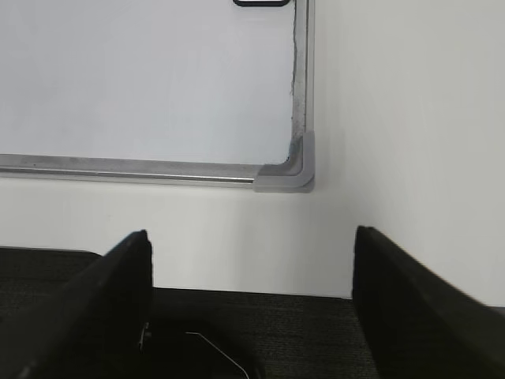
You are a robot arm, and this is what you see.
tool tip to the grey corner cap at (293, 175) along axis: 154 mm
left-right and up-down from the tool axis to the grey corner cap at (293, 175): 34 mm to the right, then 43 mm down
